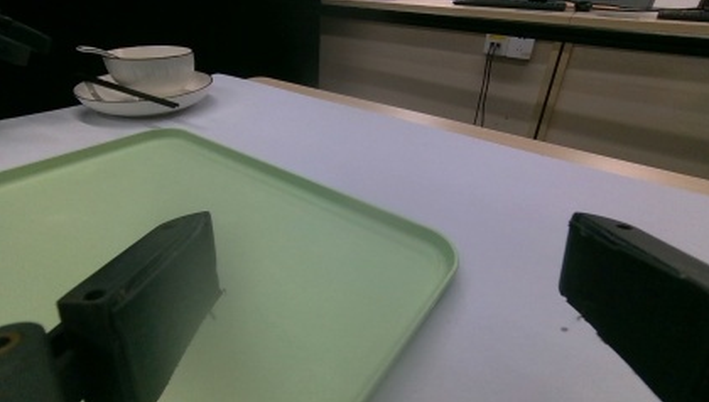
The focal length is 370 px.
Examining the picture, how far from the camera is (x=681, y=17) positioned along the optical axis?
1207 millimetres

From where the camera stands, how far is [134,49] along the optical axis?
1.789ft

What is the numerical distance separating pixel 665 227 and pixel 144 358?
0.39 meters

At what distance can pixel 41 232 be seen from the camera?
27.5 centimetres

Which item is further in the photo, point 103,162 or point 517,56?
point 517,56

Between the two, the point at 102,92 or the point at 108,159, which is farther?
the point at 102,92

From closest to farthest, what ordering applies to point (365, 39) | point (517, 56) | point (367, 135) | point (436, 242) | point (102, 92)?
point (436, 242) < point (367, 135) < point (102, 92) < point (517, 56) < point (365, 39)

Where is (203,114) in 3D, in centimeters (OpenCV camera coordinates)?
(-20.9, -12.0, 50.5)

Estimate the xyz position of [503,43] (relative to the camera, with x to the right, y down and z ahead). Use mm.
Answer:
(565, -598, 1381)

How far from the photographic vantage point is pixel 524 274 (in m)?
0.25

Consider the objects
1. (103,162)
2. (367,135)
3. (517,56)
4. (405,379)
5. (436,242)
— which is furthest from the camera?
(517,56)

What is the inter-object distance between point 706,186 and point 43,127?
815 mm

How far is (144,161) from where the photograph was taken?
37.5cm

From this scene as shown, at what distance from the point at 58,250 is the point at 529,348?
315 mm

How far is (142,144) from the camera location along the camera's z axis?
16.08 inches

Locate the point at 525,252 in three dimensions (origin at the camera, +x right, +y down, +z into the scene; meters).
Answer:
(0.128, 0.039, 0.273)

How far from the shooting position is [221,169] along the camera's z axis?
36.5 cm

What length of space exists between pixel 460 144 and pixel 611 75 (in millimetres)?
1185

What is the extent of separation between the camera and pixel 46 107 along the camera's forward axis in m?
0.73

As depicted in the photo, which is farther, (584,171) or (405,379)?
(584,171)

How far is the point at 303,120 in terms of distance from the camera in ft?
1.62

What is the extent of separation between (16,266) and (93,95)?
0.34 m

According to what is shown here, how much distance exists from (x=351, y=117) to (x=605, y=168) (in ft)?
1.11
